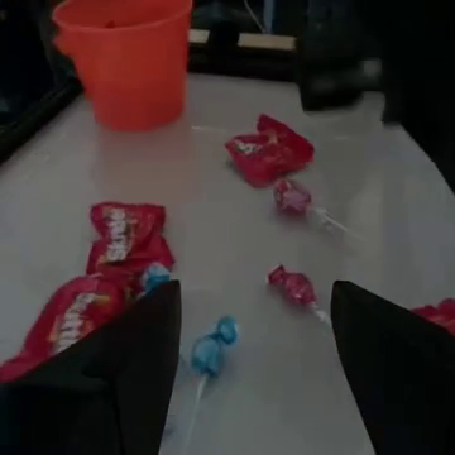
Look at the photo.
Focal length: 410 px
Query: So in this frame, is the bucket near (123, 38) off to the right or the left of the gripper?
Result: left
Query: Please indicate whether the gripper jaws are to the right or left of the candy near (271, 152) in the image.
Result: left
Query: The bucket near (123, 38) stays where it is. Does the candy need to move up or down in the image to get there?
Result: up
